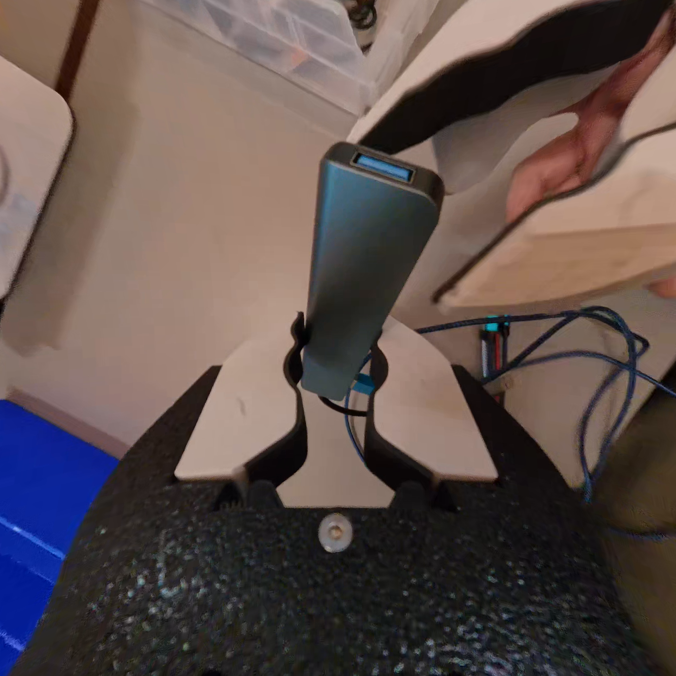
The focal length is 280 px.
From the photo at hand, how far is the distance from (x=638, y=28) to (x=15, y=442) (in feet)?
1.535

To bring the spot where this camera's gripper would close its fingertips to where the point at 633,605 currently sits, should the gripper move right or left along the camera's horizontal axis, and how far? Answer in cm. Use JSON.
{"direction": "right", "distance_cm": 22.9}

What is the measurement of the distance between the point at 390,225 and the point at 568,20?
64mm

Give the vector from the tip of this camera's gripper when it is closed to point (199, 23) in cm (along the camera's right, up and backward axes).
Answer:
(-11.7, 25.5, -9.7)

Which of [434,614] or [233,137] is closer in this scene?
[434,614]

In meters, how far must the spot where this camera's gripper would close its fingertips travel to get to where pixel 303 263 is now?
0.134

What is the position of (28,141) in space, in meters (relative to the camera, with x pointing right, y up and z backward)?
(-0.305, 0.194, -0.280)

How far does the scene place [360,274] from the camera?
8.5 cm

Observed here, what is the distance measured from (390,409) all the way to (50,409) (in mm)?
413

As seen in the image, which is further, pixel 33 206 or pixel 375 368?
pixel 33 206

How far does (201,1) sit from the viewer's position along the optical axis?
0.205 metres

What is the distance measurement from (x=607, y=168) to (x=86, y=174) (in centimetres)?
39.7

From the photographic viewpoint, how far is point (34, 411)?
318 mm

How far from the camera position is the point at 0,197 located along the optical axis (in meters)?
0.288

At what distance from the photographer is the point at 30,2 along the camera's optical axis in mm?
268

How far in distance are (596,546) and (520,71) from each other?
336 millimetres

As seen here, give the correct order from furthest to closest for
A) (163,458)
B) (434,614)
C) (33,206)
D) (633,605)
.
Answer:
(33,206) > (633,605) > (163,458) > (434,614)

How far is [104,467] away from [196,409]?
0.315 meters

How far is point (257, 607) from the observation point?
4.1cm

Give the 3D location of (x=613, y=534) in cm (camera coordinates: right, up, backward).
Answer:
(22.4, -16.0, -23.1)

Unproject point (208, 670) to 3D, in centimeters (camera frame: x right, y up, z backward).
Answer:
(-1.7, -4.2, -3.6)

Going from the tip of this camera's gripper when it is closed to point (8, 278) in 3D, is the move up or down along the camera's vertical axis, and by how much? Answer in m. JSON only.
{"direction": "up", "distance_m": 0.052}

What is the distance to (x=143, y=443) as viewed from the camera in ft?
0.223

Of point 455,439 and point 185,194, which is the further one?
point 185,194

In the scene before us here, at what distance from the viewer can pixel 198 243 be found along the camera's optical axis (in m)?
0.272

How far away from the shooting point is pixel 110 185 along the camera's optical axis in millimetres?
278

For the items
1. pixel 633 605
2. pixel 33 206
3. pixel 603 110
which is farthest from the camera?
pixel 33 206
